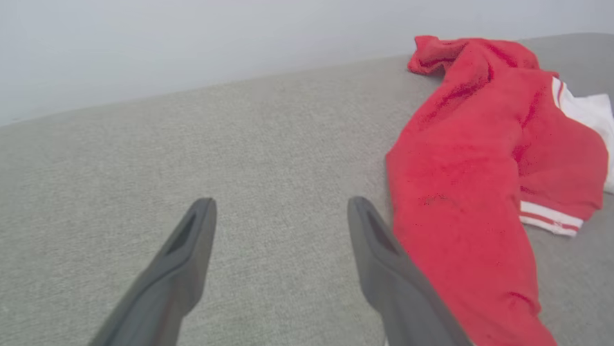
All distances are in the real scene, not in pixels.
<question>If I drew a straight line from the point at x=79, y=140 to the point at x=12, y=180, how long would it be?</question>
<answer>70 millimetres.</answer>
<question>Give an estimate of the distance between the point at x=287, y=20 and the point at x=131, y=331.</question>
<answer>602 millimetres.</answer>
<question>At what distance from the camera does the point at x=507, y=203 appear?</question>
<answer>201 millimetres.</answer>
